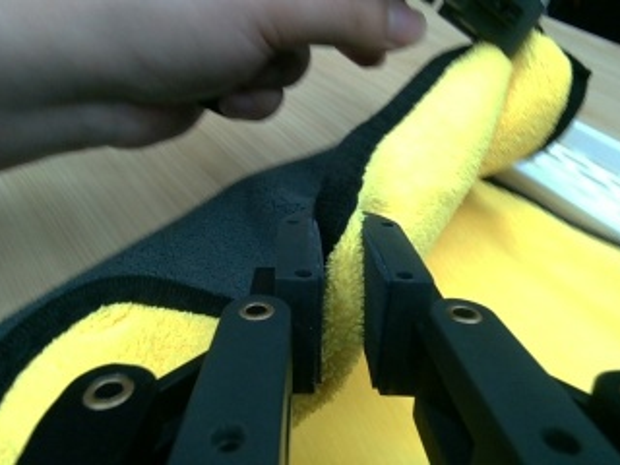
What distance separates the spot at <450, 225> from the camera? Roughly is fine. I'd say 23 centimeters.
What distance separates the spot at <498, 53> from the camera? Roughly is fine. I'd say 18 centimeters.
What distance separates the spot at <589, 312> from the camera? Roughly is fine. I'd say 21 centimeters.
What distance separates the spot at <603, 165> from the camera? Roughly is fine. I'd say 27 centimeters.
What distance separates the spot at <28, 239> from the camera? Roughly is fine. I'd say 21 centimeters.
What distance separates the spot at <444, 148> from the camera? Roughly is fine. I'd say 15 centimeters.
